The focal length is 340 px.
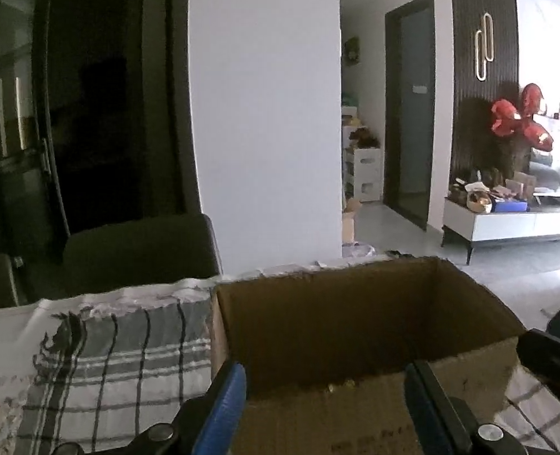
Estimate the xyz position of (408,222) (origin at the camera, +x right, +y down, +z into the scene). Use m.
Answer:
(1.157, -0.065, 2.964)

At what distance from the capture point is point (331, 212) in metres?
1.480

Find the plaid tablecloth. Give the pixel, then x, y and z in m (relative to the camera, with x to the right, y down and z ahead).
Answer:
(107,380), at (-0.243, 0.195, 0.389)

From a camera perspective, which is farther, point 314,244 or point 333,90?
point 314,244

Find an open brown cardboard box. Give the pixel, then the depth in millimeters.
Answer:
(363, 325), 337 millimeters

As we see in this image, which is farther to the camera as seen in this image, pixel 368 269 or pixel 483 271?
pixel 483 271

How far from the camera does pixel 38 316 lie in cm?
55.8

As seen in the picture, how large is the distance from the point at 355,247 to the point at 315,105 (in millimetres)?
892

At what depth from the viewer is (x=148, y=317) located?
0.533 metres

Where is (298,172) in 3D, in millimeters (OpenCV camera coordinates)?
(71, -227, 1399)

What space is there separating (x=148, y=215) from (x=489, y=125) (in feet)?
7.881

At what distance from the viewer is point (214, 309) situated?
10.33 inches

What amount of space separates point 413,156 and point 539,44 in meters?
1.665

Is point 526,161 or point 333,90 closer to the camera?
point 333,90

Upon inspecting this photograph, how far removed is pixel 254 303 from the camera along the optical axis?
31.0 cm

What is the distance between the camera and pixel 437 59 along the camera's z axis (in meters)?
2.226

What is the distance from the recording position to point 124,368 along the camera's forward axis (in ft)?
1.356

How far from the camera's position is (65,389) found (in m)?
0.370

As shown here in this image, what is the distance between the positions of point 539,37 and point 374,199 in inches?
95.96
